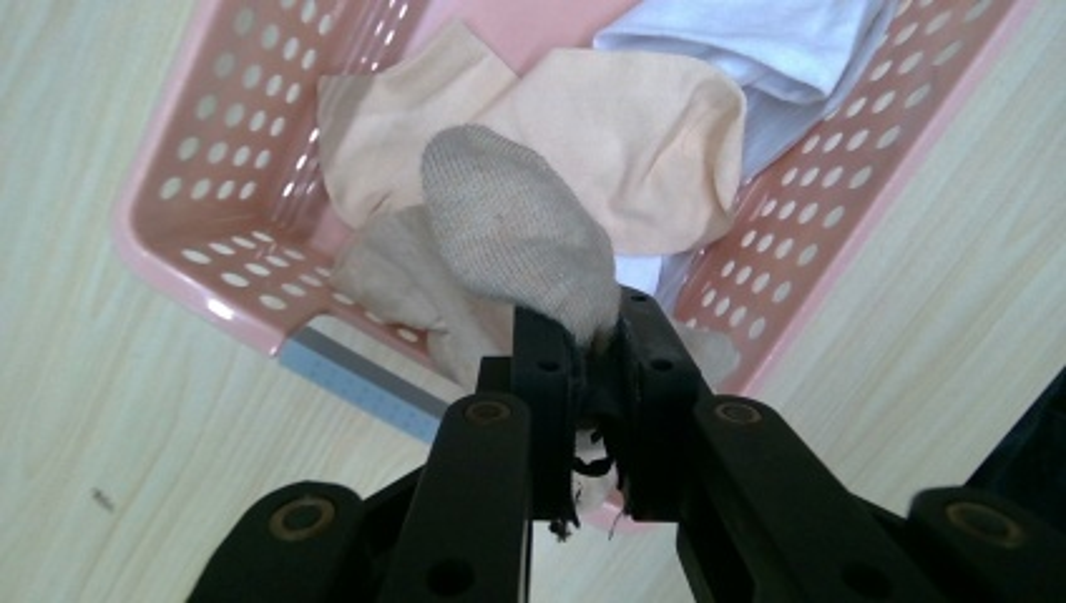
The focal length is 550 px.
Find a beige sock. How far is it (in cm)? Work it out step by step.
Pixel: (385, 109)
Endpoints: (322, 161), (514, 78)
Size in pixels = sqrt((514 - 322)**2 + (161 - 78)**2) = 209 px
Real size ~ 9.1 cm
Depth = focal length * real size / size in pixels = 550 * 9.1 / 209 = 23.9 cm
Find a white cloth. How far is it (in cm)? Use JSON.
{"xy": [793, 46], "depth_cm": 20.2}
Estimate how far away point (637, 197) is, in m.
0.226
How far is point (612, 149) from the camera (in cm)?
22.3
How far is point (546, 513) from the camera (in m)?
0.083
